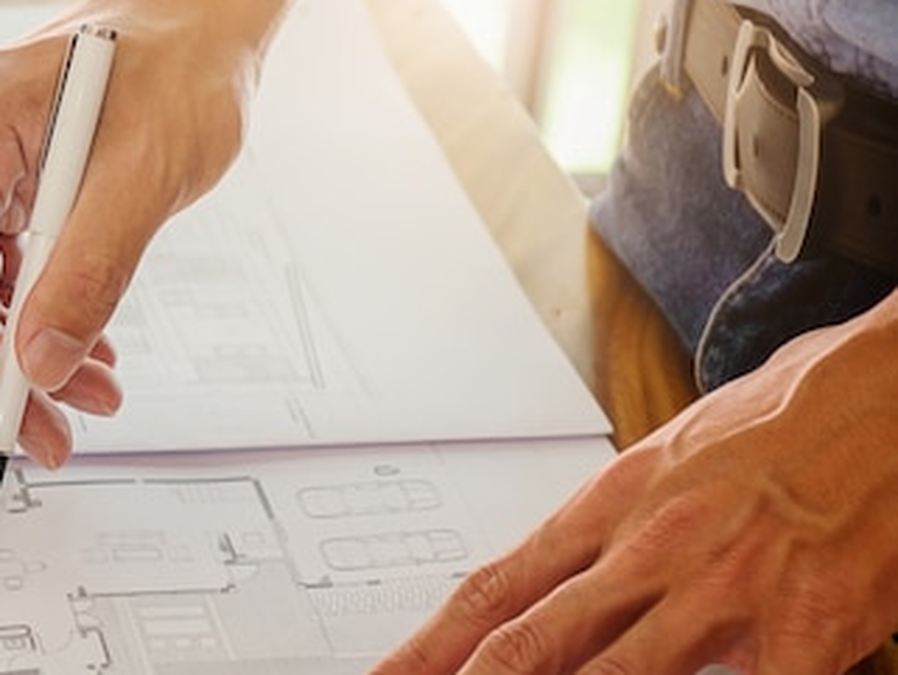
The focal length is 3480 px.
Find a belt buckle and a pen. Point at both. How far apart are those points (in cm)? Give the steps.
Belt buckle: at (807, 116), depth ≈ 87.9 cm
Pen: at (34, 259), depth ≈ 84.3 cm
Offset in the image plane ≈ 19.9 cm
Depth offset = 87.9 - 84.3 = 3.6 cm
Total distance = √(offset in the image plane² + depth offset²) = √(19.9² + 3.6²) = 20.2 cm
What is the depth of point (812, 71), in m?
0.883
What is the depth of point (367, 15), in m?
1.108
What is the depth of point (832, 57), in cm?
88.6
